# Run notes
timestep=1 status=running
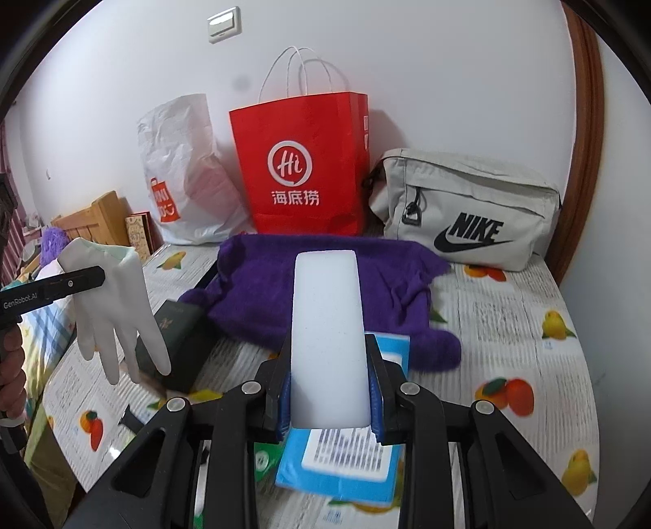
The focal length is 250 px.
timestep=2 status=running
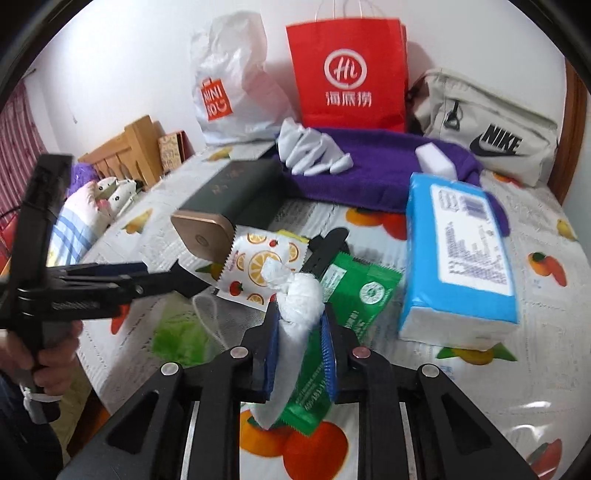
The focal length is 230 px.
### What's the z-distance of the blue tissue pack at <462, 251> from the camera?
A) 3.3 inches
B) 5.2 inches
B

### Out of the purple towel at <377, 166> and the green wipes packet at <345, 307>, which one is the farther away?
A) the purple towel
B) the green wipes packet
A

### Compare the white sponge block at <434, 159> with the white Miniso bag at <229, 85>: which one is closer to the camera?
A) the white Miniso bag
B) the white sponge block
B

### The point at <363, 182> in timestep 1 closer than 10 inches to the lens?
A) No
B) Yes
A

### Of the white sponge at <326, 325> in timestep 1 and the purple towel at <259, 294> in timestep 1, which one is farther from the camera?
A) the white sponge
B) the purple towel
B

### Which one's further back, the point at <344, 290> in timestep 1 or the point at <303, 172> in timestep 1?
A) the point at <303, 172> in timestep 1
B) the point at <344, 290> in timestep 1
A

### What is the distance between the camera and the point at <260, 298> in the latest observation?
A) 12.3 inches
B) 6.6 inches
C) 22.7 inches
B

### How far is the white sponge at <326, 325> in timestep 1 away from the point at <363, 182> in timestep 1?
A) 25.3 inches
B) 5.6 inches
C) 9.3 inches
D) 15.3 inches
D

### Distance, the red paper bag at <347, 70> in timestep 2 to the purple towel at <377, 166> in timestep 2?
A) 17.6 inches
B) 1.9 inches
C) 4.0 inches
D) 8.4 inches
D

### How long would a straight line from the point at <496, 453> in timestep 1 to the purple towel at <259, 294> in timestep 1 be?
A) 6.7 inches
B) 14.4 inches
B

